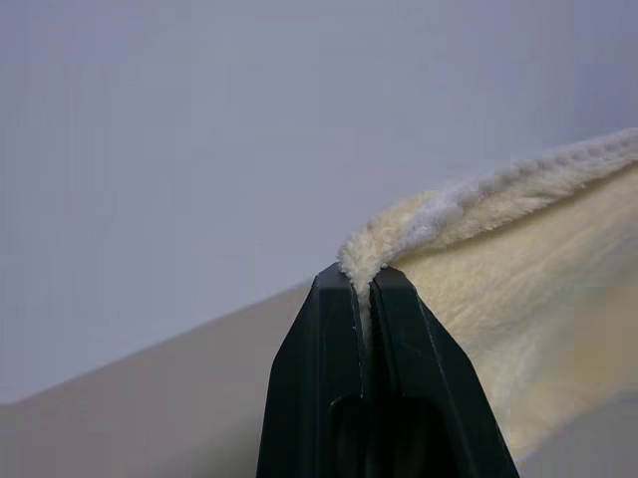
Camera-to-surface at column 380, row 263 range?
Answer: 8.7cm.
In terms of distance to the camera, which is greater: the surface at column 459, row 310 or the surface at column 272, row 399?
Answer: The surface at column 459, row 310 is deeper.
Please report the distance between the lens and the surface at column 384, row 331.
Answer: 6.9cm.
